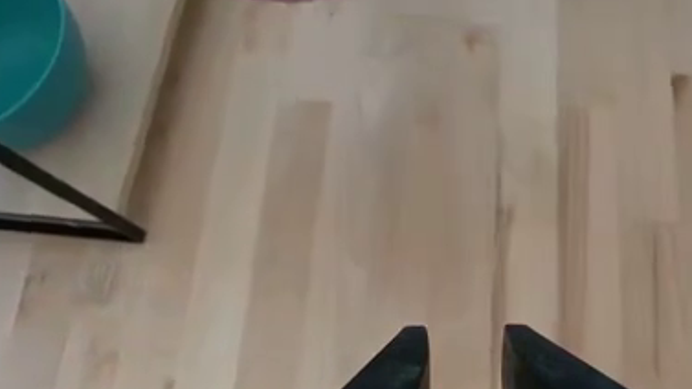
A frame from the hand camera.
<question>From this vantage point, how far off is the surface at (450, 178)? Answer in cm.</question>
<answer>About 47.3 centimetres</answer>
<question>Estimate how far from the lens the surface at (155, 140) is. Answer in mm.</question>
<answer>About 532 millimetres</answer>
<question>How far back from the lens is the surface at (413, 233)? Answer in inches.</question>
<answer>About 18.1 inches</answer>
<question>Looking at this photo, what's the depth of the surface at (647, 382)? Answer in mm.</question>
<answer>About 388 millimetres</answer>
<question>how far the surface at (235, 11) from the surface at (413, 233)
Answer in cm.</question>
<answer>About 27.0 centimetres</answer>
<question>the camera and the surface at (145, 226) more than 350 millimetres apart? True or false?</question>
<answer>True</answer>
